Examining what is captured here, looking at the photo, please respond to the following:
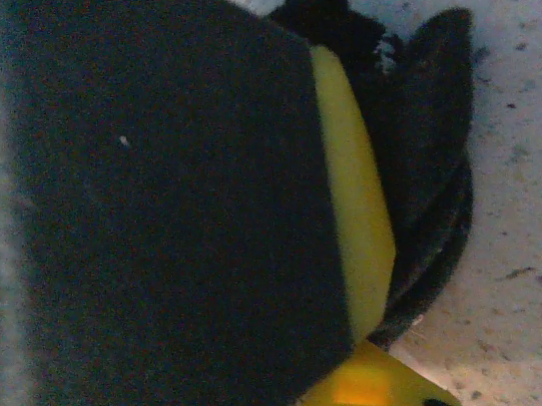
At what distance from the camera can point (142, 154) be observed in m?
0.034

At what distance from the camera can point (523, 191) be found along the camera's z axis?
0.069 metres

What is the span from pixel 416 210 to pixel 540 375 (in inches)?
1.59

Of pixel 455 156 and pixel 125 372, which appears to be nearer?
pixel 125 372

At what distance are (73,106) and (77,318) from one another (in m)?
0.017

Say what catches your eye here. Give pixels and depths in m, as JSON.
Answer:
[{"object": "folded black fabric", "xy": [431, 147], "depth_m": 0.068}]

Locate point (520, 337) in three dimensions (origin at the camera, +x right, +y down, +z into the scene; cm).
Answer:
(4.9, 2.6, 7.4)

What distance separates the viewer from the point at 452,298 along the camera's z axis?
8.4 cm

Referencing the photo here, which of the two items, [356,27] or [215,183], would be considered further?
[356,27]

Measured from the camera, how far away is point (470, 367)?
0.083m

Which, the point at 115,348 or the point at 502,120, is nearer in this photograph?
the point at 115,348

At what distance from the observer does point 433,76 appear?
0.068 meters

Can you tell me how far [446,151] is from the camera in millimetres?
68

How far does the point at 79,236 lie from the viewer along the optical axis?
3.0cm

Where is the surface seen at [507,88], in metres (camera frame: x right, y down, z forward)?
(0.043, -0.021, 0.069)

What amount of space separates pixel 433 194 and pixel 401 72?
23mm

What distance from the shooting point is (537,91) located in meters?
0.065
